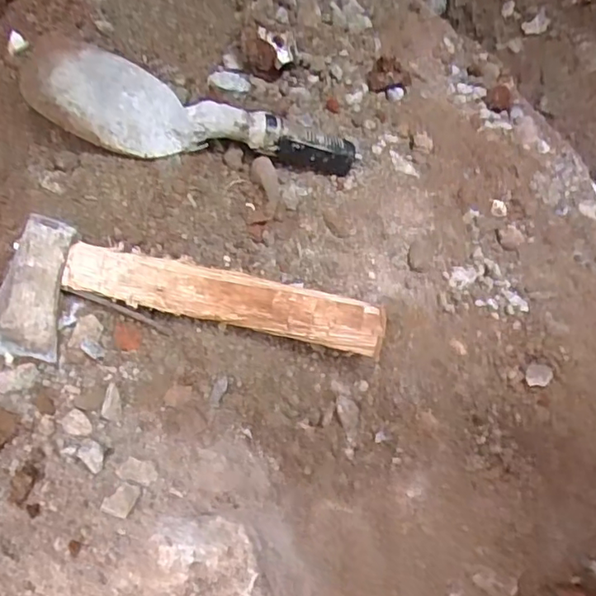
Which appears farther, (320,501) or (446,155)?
(446,155)

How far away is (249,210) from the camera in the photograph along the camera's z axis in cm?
50.0

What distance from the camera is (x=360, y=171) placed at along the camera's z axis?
554 mm

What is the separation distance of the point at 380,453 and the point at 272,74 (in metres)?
0.344

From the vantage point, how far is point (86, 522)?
1.260 feet

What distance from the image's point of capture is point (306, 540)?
422 mm

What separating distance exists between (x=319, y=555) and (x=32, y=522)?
192 mm

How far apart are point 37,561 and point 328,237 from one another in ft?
1.033

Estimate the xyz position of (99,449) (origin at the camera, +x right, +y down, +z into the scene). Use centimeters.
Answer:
(-12.9, 9.8, 39.7)

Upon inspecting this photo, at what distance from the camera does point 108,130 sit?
462 mm

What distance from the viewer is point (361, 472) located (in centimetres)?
44.4

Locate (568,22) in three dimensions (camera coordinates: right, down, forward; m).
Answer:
(0.472, -0.481, 1.071)

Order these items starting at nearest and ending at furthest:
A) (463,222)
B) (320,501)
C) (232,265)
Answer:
(320,501)
(232,265)
(463,222)

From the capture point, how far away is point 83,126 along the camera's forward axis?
0.451 meters

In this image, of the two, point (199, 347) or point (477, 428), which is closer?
point (199, 347)

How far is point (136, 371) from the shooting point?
43.4cm

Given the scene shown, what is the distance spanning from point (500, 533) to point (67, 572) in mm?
331

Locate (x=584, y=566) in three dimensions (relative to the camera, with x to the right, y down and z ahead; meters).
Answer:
(0.275, 0.258, 0.588)

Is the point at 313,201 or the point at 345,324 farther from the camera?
the point at 313,201

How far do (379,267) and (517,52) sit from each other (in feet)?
2.716

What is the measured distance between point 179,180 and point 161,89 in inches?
3.03

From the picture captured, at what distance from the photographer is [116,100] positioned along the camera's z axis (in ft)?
1.548

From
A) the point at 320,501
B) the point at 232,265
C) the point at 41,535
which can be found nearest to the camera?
the point at 41,535
